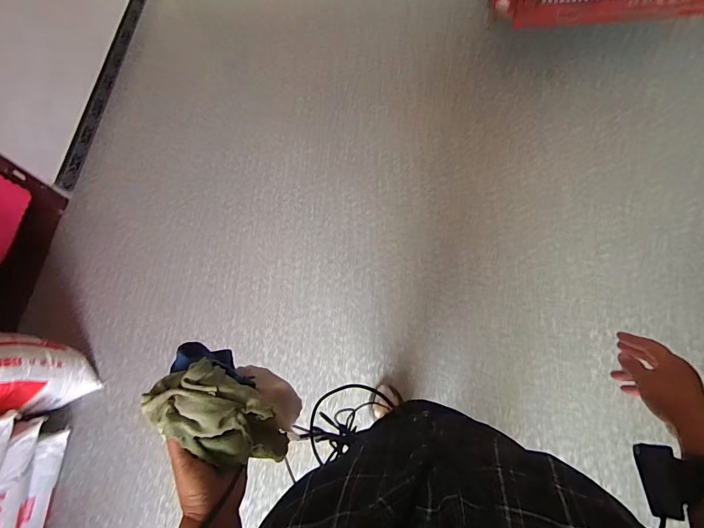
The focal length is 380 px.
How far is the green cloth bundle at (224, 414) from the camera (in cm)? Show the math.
Endpoints: (159, 380), (282, 460)
Actual span ≈ 18.3 cm
Apparent span = sqrt((282 - 159)^2 + (460 - 380)^2) = 147 px
Depth = focal length * actual span / apparent span = 380 * 18.3 / 147 = 47.3 cm
